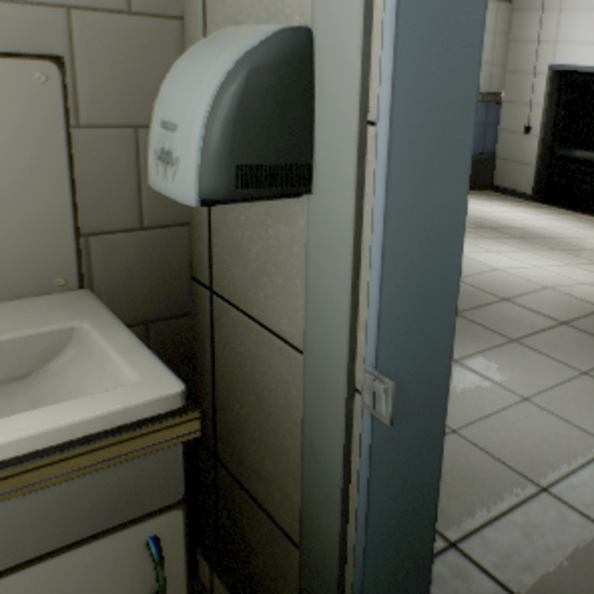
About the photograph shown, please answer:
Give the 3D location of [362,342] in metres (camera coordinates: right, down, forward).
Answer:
(0.13, 0.08, 1.16)

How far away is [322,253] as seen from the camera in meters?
1.19

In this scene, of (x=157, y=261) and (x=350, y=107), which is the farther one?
(x=157, y=261)

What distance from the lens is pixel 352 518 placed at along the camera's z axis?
1.30 metres

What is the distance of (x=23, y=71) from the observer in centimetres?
143

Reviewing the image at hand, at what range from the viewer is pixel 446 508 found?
2324mm

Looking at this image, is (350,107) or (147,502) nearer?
(350,107)

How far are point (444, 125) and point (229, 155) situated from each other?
1.19ft

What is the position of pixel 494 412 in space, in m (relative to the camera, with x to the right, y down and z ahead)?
(0.94, 0.54, 2.93)

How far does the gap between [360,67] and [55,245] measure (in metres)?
0.89

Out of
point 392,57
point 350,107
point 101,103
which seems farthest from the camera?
point 101,103

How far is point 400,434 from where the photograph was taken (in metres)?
1.24

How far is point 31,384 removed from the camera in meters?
1.40

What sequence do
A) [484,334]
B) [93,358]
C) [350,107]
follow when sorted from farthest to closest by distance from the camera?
[484,334] → [93,358] → [350,107]

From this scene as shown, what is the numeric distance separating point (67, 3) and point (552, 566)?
2.09 meters

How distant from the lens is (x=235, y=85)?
105cm

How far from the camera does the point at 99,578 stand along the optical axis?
1.24 meters

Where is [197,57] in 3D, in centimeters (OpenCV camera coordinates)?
(-16, -43, 116)

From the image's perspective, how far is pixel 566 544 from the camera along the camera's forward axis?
2.12 m

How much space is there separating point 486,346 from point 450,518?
5.03 ft

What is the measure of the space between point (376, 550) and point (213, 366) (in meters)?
0.68

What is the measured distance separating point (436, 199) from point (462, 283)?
3.66m

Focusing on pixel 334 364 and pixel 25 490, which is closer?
pixel 25 490
